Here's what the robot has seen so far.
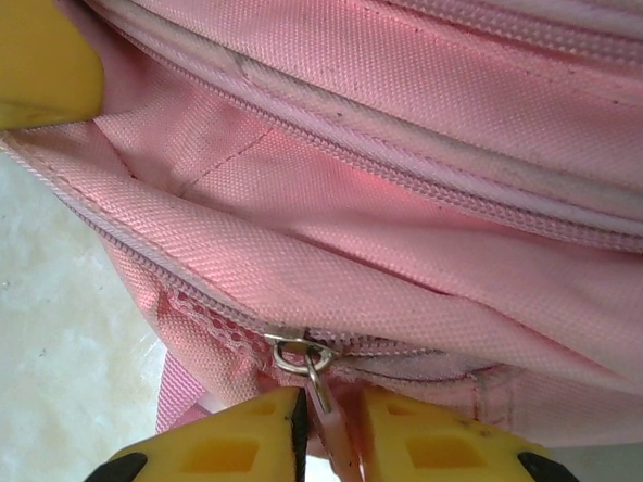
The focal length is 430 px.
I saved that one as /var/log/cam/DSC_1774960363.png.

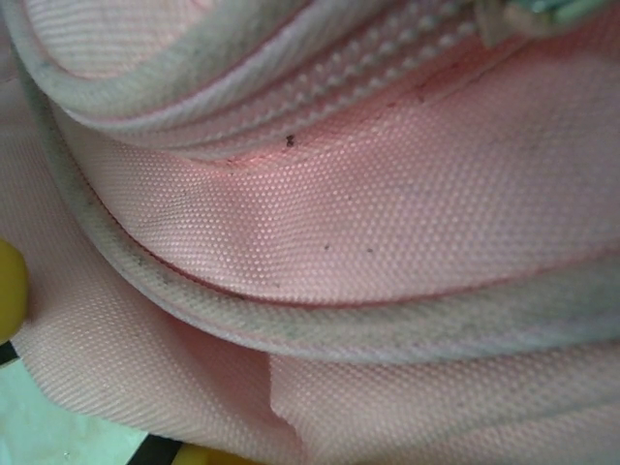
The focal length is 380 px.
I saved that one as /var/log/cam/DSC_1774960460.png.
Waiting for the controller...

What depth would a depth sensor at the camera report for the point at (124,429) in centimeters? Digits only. 15.1
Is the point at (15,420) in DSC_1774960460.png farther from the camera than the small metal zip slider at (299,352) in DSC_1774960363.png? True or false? True
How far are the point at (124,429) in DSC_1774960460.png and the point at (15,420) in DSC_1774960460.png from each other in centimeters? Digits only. 7.0
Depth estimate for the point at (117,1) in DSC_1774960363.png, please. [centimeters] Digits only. 9.9
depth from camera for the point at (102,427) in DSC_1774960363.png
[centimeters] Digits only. 16.2
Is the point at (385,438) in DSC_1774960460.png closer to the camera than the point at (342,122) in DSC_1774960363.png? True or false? True
